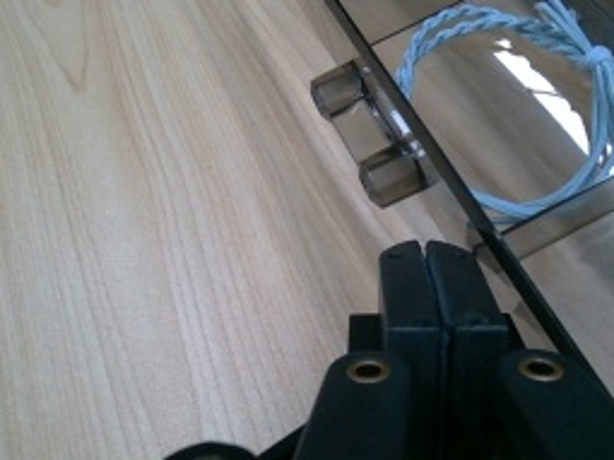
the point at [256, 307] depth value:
14.0 centimeters
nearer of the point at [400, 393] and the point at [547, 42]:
the point at [400, 393]
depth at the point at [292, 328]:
13.5 centimeters
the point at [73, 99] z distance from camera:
18.9 centimeters
